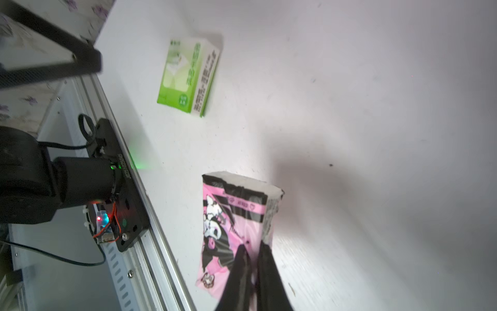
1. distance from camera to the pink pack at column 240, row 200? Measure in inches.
4in.
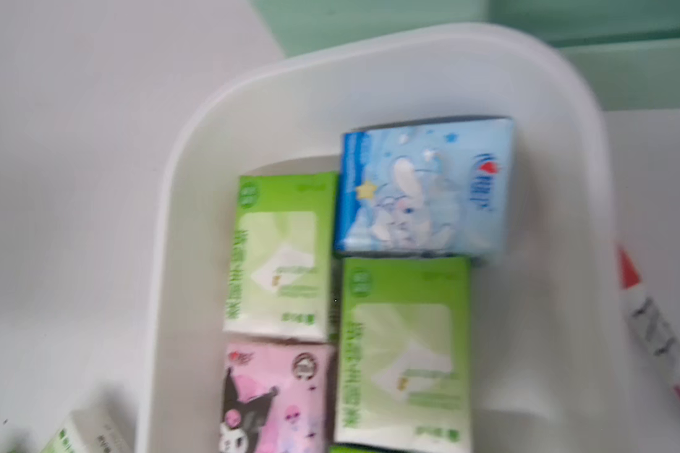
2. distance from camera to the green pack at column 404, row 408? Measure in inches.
6in.
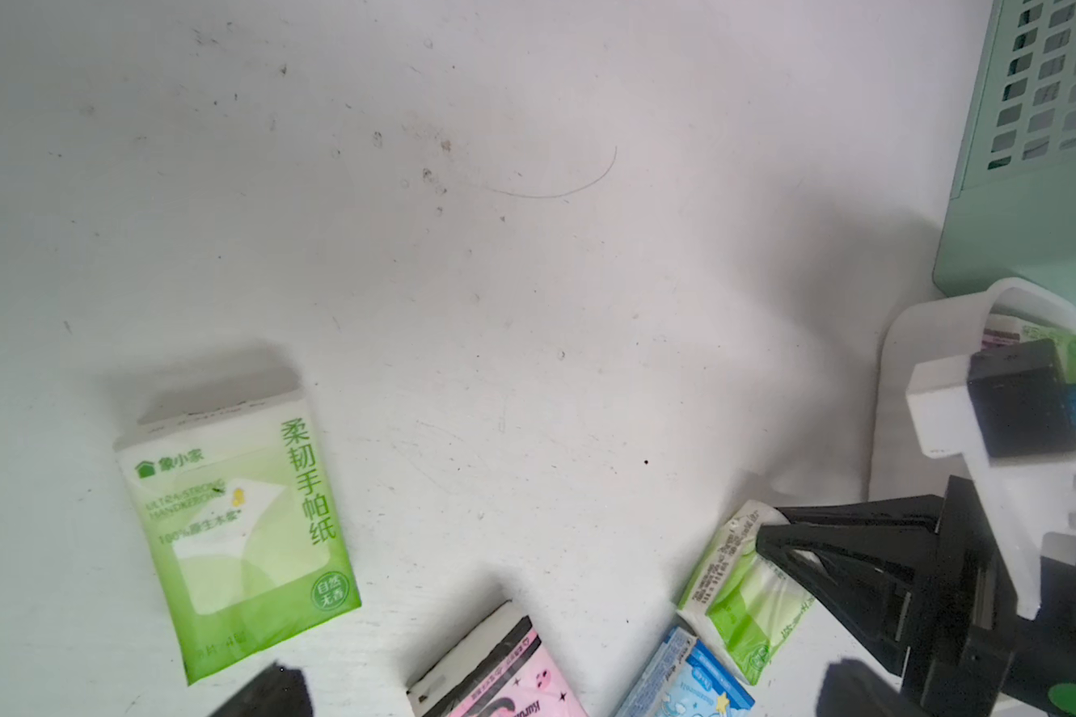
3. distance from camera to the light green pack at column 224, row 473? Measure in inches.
7in.
